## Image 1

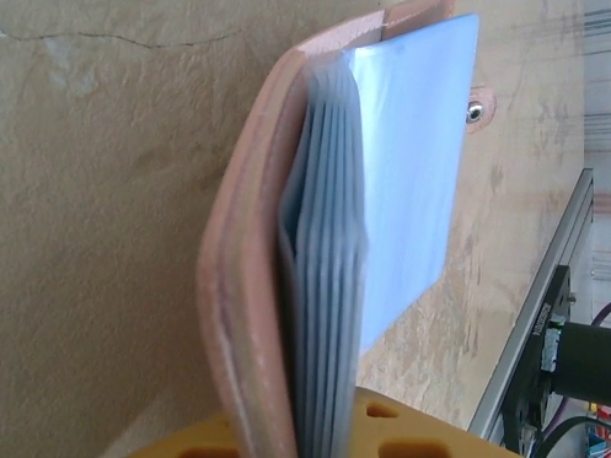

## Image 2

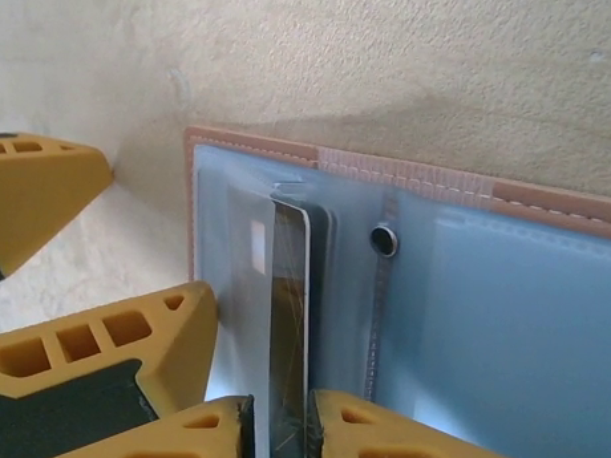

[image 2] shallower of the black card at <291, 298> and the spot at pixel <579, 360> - The spot at pixel <579, 360>.
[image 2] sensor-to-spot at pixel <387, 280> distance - 113 millimeters.
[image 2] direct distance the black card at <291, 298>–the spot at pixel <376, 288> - 19 millimeters.
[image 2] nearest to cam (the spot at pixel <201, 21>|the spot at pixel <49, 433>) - The spot at pixel <49, 433>.
